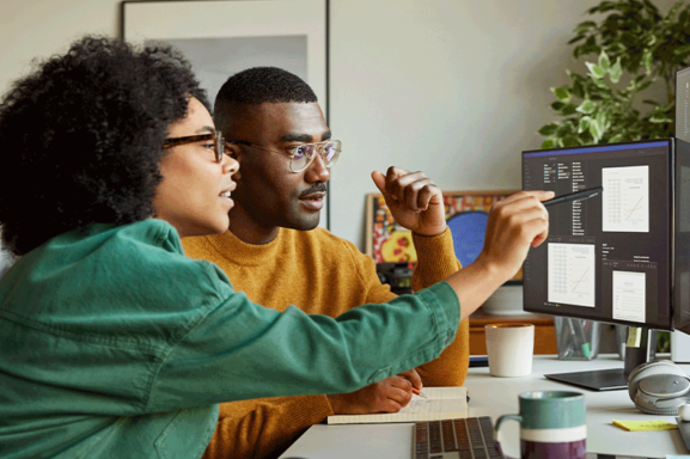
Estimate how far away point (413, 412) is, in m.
1.20
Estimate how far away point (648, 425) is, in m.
1.11
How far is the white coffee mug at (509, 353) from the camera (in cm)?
157.1
